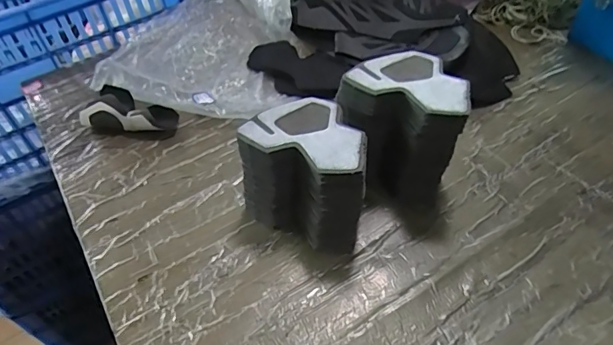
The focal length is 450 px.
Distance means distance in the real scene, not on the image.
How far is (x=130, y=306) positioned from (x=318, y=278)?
0.185 m

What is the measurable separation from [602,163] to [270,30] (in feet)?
1.565

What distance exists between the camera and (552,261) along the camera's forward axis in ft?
1.504

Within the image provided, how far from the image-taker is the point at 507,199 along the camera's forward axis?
510 millimetres

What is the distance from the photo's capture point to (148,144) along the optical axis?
0.584 m

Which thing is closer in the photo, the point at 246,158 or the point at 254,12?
the point at 246,158

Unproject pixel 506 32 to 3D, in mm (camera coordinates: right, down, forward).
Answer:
(312, -219, 708)

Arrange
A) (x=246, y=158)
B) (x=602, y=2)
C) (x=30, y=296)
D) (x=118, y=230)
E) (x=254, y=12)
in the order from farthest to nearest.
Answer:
(x=30, y=296) → (x=254, y=12) → (x=602, y=2) → (x=118, y=230) → (x=246, y=158)

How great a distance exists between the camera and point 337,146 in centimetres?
42.0

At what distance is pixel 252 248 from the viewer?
48.0 centimetres

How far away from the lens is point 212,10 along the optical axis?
0.755 m

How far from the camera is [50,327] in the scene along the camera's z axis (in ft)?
3.420

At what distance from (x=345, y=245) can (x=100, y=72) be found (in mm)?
404

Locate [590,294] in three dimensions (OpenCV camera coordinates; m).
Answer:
(0.272, 0.116, 0.434)

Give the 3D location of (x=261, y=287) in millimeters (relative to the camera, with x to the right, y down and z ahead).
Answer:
(-45, 114, 452)

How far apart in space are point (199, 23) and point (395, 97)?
1.401 feet

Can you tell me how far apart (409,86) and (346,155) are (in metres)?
0.102

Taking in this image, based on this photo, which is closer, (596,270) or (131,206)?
(596,270)

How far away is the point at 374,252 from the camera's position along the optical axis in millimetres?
472

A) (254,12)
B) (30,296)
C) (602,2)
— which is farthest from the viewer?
(30,296)

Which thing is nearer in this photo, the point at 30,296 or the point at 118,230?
the point at 118,230

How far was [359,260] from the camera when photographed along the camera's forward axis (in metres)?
0.470

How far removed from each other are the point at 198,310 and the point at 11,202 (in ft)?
1.783
